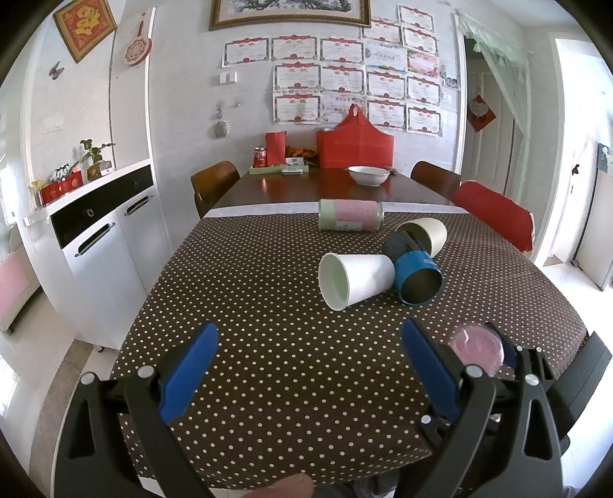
What depth would a depth sensor at the camera report for the blue cup at [417, 277]?
30.2 centimeters

Along the viewing direction, how far away is the red-covered chair at [494, 216]?
65.0 centimeters

Is the cream cup at [425, 233] in excess of 20 centimeters from the lens? Answer yes or no.
yes

Estimate depth: the soda can at [260, 157].
114.7 centimeters

need distance the surface at [275, 400] to the surface at [347, 179]
91.8 centimeters

Could you work out the distance between the white bowl at [368, 174] and the red-covered chair at [494, 216]?
51.1 centimeters

Next, the distance between the blue cup at [417, 277] and the white cup at [354, 279].
10.3 centimeters

does the white cup at [354, 279] exceed 60 centimeters in distance from the camera
Answer yes or no.
no

